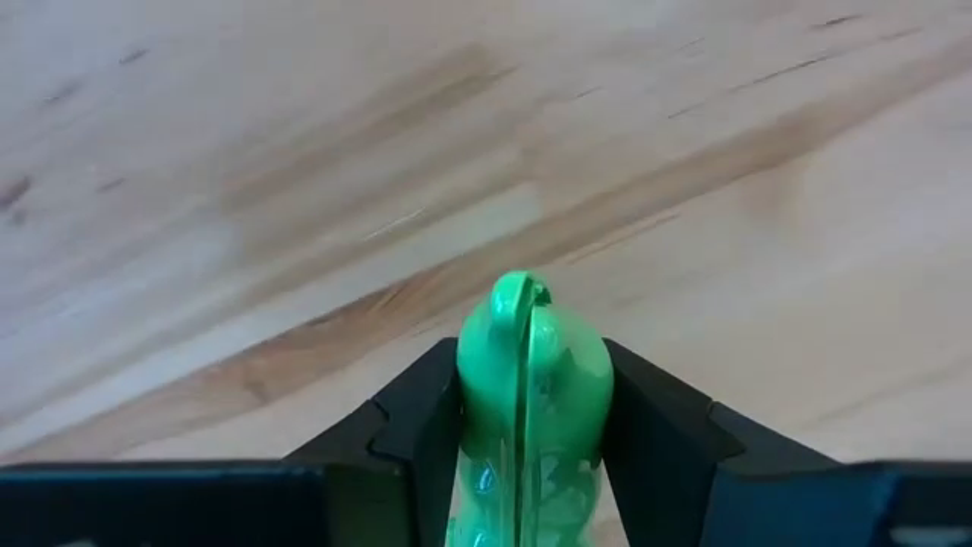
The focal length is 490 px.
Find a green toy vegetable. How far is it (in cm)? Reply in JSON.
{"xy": [533, 373], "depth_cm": 7.9}
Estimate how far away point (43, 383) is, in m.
0.121
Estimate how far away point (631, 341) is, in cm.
12.9
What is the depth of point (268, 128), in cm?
10.3
